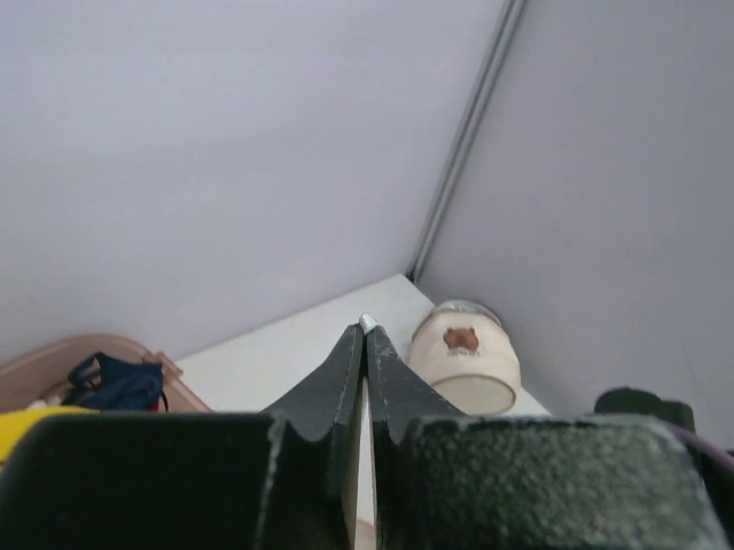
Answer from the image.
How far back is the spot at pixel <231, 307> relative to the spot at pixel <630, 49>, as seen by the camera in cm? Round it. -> 14 centimeters
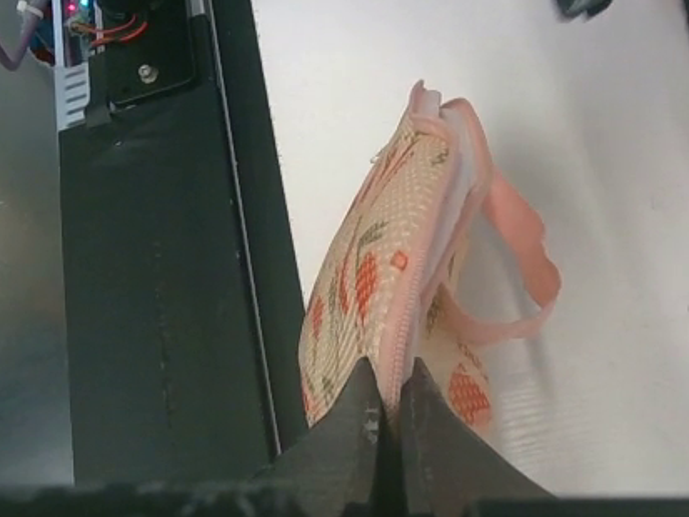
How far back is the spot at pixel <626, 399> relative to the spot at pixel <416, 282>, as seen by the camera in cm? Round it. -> 22 centimeters
